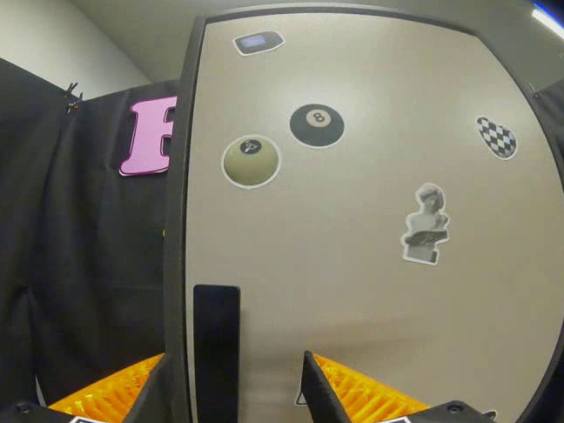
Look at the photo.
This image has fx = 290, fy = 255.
[INFO] depth of point <372, 179>: 19.7 cm
[INFO] the dark handle at <216, 362> camera depth: 15.0 cm
[INFO] depth reading for point <383, 206>: 19.1 cm
[INFO] distance point <405, 401> to the dark handle at <216, 362>: 12.2 cm
